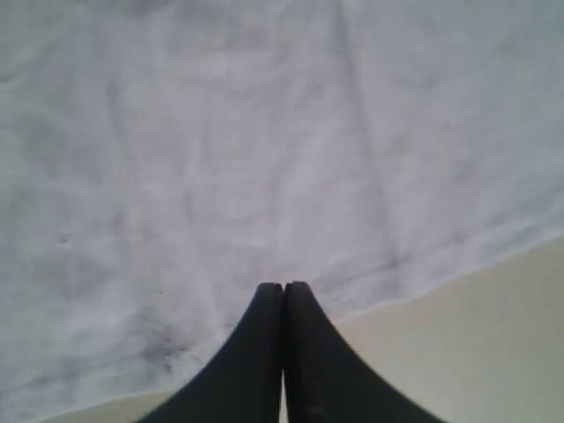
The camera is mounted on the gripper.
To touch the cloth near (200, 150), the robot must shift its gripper 4.0 cm left, 2.0 cm up and 10.7 cm forward.
